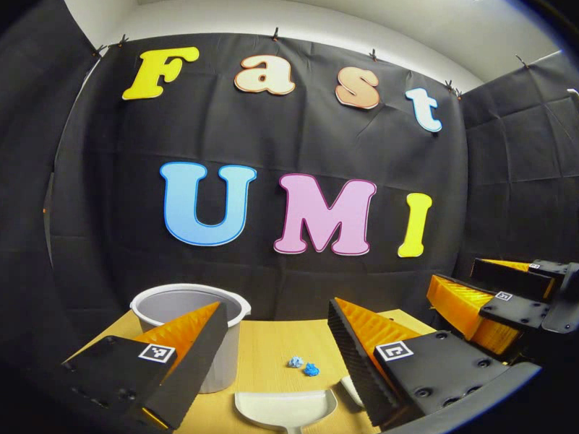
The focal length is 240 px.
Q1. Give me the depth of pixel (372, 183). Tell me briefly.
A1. Estimated at 67.1 cm.

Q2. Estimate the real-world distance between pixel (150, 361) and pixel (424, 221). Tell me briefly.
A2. 84.3 cm

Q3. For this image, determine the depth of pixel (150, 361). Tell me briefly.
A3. I'd estimate 5.5 cm.

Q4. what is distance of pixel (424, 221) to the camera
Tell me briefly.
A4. That's 71.5 cm.

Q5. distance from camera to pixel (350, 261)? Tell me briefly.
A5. Around 68.7 cm.

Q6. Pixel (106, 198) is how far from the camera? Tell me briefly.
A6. 55.9 cm or so.

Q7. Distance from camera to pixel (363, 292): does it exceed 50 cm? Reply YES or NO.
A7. YES

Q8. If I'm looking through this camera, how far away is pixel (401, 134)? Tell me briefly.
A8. About 67.1 cm from the camera.

